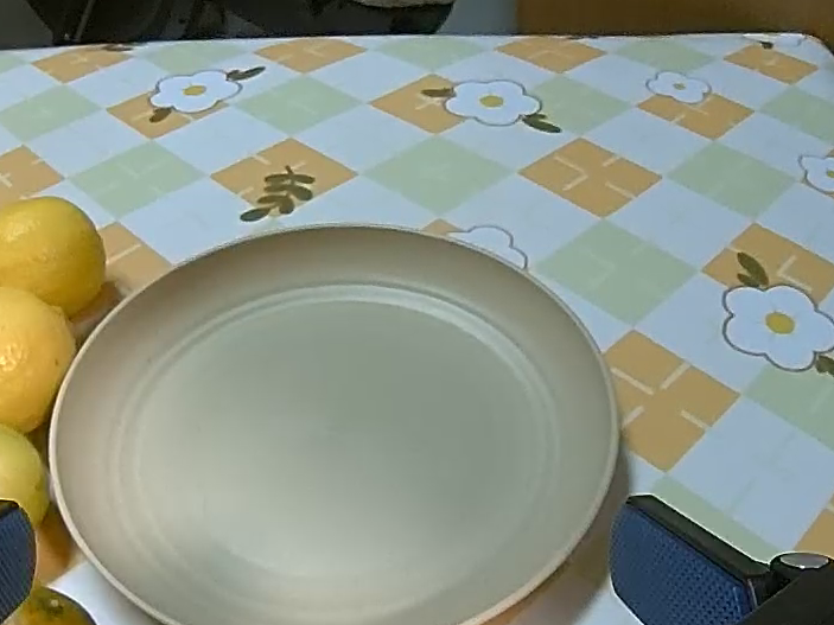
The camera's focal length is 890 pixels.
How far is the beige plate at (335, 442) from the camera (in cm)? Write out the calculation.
True size ≈ 19.3 cm
Opposite edges: (52, 485), (615, 400)
Size in the image = sqrt((615 - 52)^2 + (485 - 400)^2) = 569 px
Distance from the camera = focal length * true size / size in the image = 890 * 19.3 / 569 = 30.2 cm
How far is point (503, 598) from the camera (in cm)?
24.2
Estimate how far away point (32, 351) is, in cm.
30.8
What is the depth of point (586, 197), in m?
0.427
